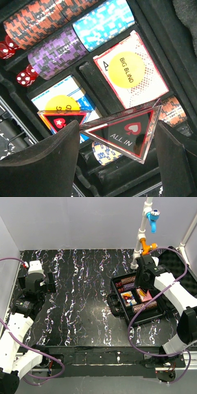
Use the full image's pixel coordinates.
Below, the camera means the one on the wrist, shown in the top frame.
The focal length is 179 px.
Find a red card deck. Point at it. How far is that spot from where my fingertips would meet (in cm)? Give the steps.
Where the fingertips would meet: pixel (118, 123), depth ≈ 14.9 cm
Red card deck: pixel (139, 87), depth ≈ 24.3 cm
Ahead = object depth − fingertip depth = 24.3 − 14.9 = 9.4 cm
Right of the fingertips ≈ 2.7 cm
Down from the fingertips ≈ -3.6 cm
Straight-line distance = √(ahead² + right² + down²) = √(9.4² + 2.7² + (-3.6)²) = 10.4 cm
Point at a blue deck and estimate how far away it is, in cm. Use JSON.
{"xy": [74, 87], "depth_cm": 23.8}
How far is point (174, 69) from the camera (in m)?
0.223
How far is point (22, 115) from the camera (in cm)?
23.3
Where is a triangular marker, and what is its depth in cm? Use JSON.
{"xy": [58, 120], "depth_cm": 23.8}
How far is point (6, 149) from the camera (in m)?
0.296
